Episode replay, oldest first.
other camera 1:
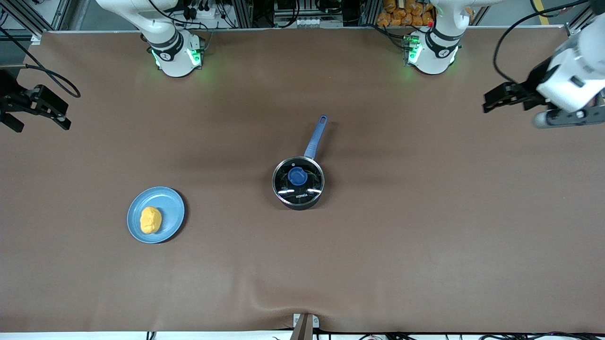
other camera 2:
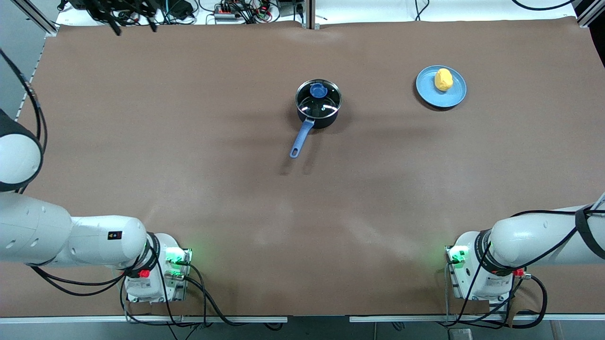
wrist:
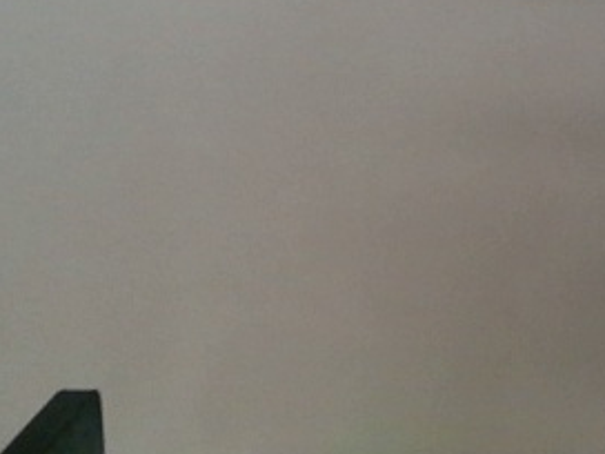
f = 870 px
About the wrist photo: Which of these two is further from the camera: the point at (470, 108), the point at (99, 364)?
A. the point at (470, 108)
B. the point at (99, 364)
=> B. the point at (99, 364)
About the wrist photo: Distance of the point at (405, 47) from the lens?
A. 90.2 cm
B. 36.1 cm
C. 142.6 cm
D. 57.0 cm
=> D. 57.0 cm
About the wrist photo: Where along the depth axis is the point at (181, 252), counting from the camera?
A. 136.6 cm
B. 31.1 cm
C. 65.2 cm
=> C. 65.2 cm
